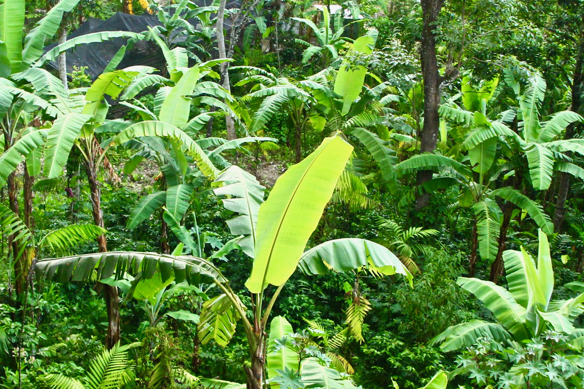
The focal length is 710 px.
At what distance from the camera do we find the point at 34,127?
822 cm

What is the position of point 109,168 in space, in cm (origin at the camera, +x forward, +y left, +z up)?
(712, 188, 26)

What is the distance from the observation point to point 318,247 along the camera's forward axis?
485 centimetres

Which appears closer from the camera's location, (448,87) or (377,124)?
(377,124)

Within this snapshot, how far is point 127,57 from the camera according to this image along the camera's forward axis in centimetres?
1266

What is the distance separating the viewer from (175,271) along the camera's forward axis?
4871 mm

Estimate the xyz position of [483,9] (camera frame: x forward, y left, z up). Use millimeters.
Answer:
(8970, -2347, 2293)

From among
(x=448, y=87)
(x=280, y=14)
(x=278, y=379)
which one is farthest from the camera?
(x=280, y=14)

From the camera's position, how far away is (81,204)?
8.13 m

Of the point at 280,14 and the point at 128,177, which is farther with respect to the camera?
the point at 280,14

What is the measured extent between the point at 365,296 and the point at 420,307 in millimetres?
726

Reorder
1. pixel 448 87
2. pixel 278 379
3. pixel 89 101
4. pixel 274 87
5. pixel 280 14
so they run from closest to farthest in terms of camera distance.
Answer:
pixel 278 379 → pixel 89 101 → pixel 274 87 → pixel 448 87 → pixel 280 14

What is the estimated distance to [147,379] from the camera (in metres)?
5.61

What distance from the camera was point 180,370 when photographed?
5.69 meters

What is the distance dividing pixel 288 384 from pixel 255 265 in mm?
909

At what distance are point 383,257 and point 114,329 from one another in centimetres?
262

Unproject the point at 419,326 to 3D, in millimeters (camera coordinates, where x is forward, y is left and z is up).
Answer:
(7434, -1303, -1368)

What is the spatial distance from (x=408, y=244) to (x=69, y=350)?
4300 millimetres

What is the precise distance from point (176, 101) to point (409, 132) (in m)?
4.07

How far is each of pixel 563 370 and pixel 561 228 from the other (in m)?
6.35

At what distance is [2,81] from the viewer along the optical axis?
20.1ft

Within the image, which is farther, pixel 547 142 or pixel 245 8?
pixel 245 8

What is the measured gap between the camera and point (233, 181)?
17.2 feet
